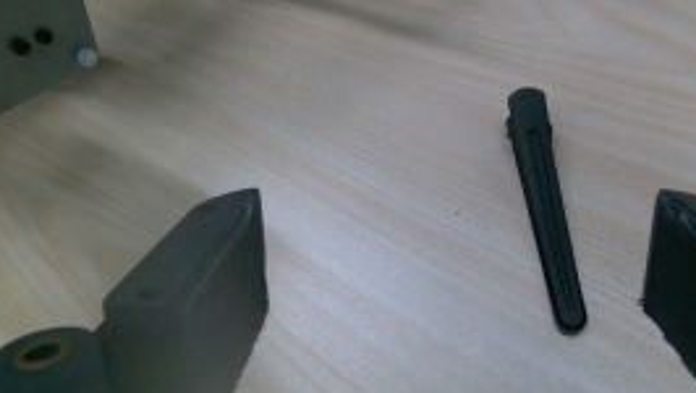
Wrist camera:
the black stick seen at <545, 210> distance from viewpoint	16cm.
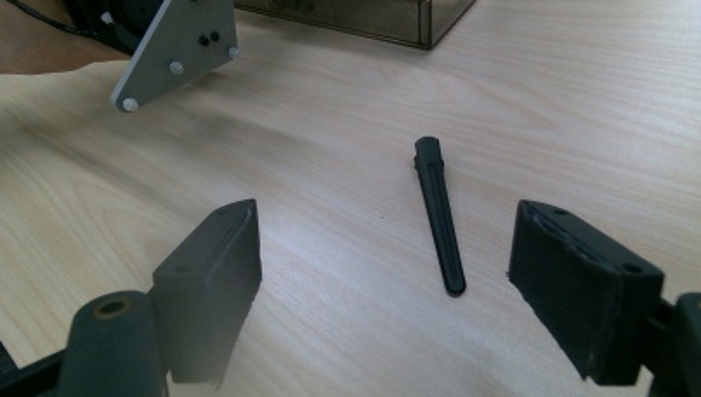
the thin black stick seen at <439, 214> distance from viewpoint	17cm.
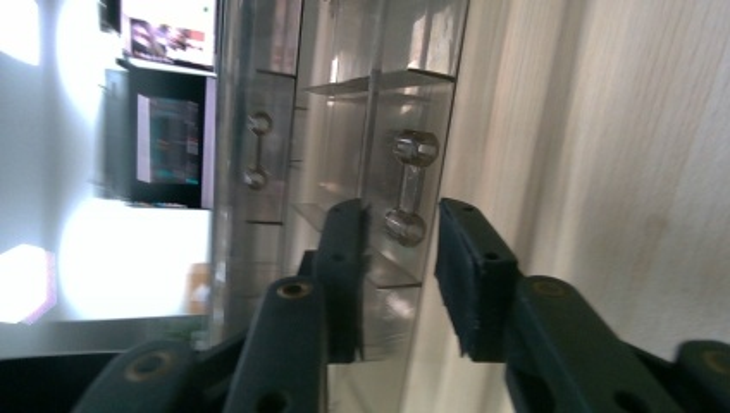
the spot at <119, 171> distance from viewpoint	312cm.
